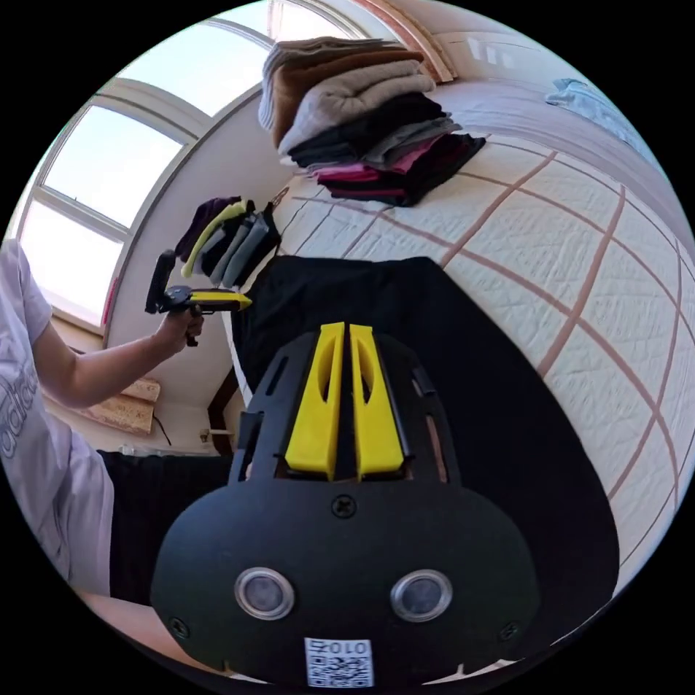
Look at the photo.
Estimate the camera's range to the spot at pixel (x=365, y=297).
31.8 cm
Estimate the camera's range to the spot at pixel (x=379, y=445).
6.4 cm
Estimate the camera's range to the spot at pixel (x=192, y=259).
55.1 cm
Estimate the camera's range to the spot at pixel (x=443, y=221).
30.4 cm
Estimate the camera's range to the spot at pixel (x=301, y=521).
4.0 cm
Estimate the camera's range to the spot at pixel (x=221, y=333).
133.4 cm
